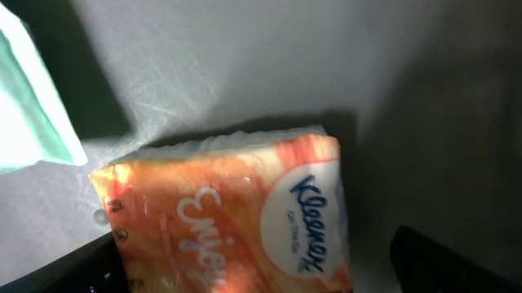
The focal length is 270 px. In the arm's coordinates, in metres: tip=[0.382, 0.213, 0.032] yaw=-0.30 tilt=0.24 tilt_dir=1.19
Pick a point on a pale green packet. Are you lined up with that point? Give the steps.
Pale green packet: at (38, 137)
Spot straight below the gripper: (260, 240)
Error right in the picture: about -0.067 m
Error up in the picture: about 0.039 m
Picture right, in the arm's axes = (cos(yaw), sin(yaw)) = (cos(-0.30), sin(-0.30)) = (0.955, -0.296)
Picture up, in the arm's axes = (-sin(yaw), cos(yaw)) = (0.296, 0.955)
Move = error right * picture right + error up * picture up = -0.067 * (0.955, -0.296) + 0.039 * (0.296, 0.955) = (-0.052, 0.057) m
New position = tip + move = (0.382, 0.213) + (-0.052, 0.057) = (0.330, 0.270) m
Distance to move = sqrt((-0.052)^2 + 0.057^2) = 0.077 m
Lined up (within 0.02 m)? 0.077 >= 0.02, so no
